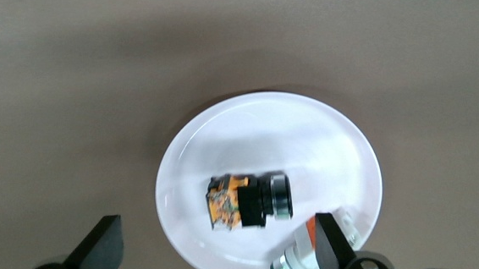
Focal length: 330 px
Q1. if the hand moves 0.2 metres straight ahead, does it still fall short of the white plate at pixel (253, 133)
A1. Nope

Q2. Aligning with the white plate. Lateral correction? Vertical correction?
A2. 0.023 metres to the right, then 0.020 metres up

